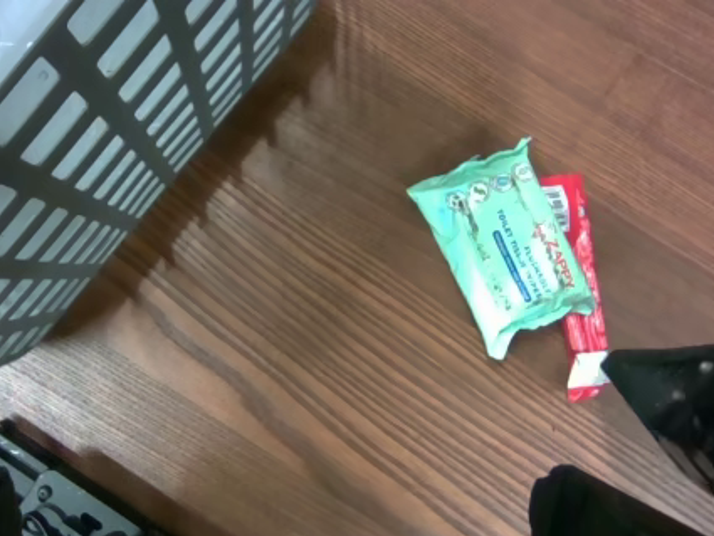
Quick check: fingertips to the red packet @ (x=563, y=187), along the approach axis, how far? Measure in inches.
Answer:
12
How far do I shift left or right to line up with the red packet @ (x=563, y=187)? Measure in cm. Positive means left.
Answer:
-19
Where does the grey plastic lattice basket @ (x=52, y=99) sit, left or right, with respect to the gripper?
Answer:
left
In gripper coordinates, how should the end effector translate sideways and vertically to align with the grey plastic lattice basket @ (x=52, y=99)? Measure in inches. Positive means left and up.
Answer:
[3, 2]
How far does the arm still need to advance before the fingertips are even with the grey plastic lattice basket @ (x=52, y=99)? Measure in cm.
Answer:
9
